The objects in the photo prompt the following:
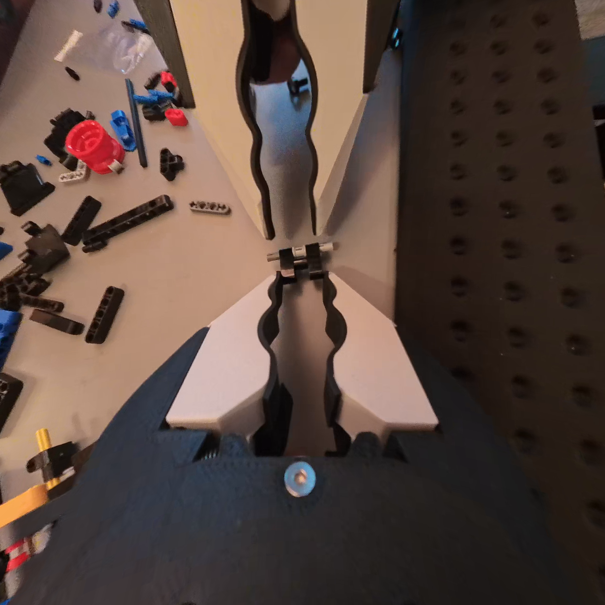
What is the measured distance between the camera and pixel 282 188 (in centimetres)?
17.7

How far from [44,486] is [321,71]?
0.682 feet

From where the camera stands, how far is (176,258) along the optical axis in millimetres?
177

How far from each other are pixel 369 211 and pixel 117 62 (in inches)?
10.82

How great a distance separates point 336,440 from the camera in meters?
0.136

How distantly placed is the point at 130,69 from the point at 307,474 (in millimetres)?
337

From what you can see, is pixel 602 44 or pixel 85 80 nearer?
pixel 85 80

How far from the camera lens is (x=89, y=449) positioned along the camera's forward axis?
0.430 feet

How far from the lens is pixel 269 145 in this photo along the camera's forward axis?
0.187 metres

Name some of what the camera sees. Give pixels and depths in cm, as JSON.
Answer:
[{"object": "long black beam", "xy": [127, 222], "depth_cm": 18.2}, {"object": "beige table", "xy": [170, 268], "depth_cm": 17.6}, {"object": "light grey axle", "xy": [299, 251], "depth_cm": 15.1}, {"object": "red wheel hub", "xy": [93, 145], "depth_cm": 19.6}]

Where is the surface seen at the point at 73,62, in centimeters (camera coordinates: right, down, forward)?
(-21.8, -22.8, 24.1)

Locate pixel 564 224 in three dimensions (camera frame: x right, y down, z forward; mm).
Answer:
(128, -38, 124)

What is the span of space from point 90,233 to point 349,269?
0.187 meters

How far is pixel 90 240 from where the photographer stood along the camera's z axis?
0.184 m

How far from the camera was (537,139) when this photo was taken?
0.446 ft

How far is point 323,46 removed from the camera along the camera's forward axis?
0.305 ft

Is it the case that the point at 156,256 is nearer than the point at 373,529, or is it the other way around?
the point at 373,529

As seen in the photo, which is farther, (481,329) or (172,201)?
(172,201)
